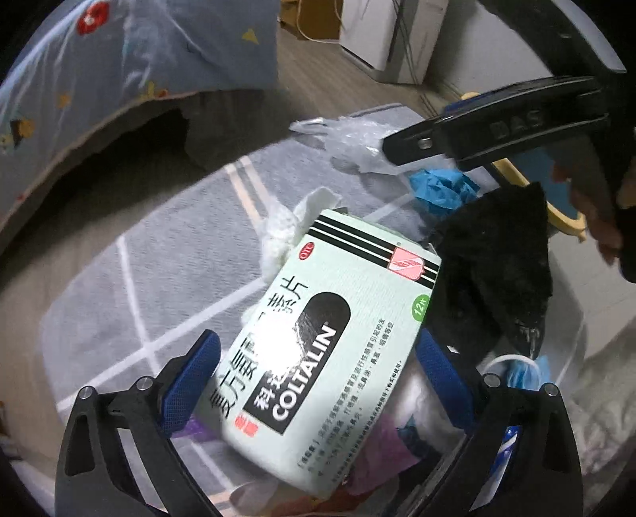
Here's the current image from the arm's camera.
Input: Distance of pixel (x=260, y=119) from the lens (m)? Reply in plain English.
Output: Looking through the camera, pixel (x=260, y=119) is about 0.568 metres away.
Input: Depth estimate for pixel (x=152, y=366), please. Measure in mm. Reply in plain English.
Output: From the viewpoint of this photo, pixel (x=152, y=366) is 131 millimetres away.
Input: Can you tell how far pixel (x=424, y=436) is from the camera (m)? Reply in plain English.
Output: Relative to the camera, pixel (x=424, y=436) sits at a depth of 0.108 metres.
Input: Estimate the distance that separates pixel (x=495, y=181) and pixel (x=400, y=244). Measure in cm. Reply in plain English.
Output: The estimated distance from pixel (x=400, y=244) to pixel (x=495, y=181) is 19.8 centimetres.
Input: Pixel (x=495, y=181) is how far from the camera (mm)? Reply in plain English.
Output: From the lens, pixel (x=495, y=181) is about 210 millimetres away.
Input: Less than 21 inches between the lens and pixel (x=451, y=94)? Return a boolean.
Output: false
